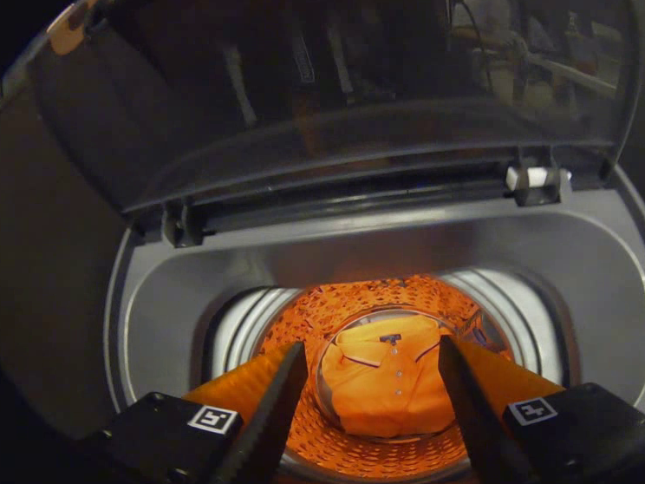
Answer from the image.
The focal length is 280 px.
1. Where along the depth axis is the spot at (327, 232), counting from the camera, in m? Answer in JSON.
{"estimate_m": 0.136}
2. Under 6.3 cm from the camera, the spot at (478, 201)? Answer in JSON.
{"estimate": false}
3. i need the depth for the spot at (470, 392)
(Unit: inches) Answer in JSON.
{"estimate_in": 3.3}
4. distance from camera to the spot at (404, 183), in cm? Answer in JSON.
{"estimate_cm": 13.4}
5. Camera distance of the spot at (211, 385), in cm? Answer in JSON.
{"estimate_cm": 9.8}
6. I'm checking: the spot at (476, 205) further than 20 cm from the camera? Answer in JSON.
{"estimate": false}
